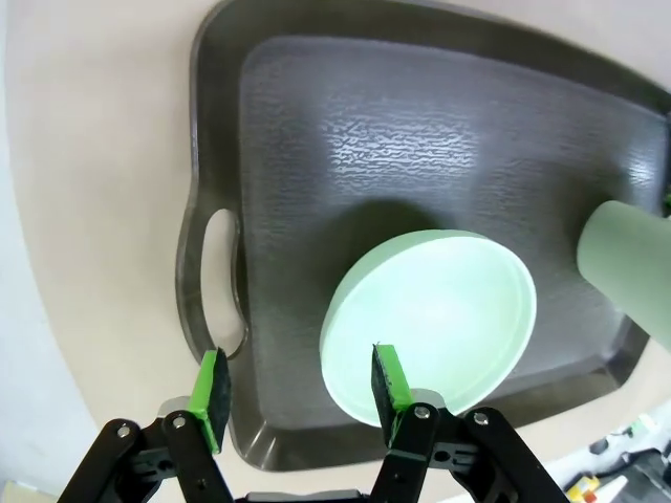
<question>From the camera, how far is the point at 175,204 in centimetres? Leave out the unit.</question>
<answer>18.7</answer>
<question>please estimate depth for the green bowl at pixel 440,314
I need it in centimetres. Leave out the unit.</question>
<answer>18.9</answer>
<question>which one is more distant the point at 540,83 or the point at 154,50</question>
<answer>point at 540,83</answer>
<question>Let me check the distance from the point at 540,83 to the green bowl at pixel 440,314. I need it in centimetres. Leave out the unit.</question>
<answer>15.0</answer>
